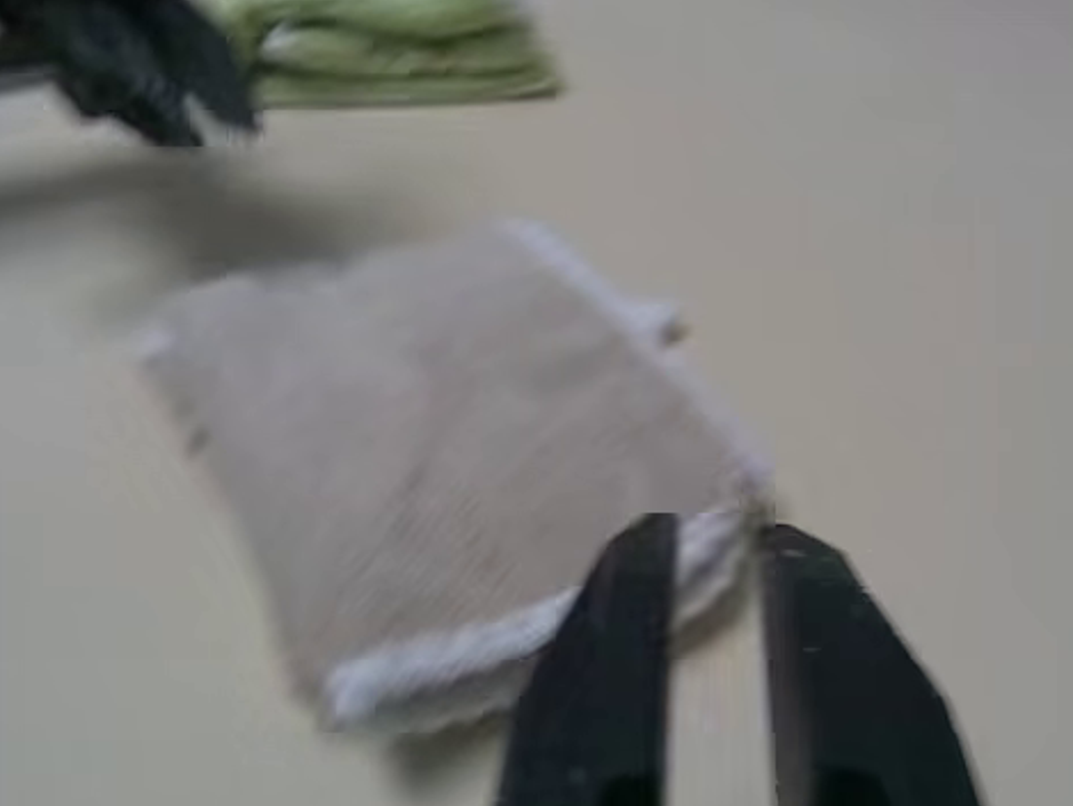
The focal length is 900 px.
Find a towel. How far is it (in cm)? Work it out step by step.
Location: (428, 429)
Edge pixels: (251, 542), (669, 350)
Apparent size = sqrt((669 - 251)^2 + (542 - 350)^2) = 460 px
Physical size: about 14.4 cm
Depth = focal length * physical size / apparent size = 900 * 14.4 / 460 = 28.2 cm
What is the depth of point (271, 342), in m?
0.298
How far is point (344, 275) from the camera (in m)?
0.331
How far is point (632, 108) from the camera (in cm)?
49.4
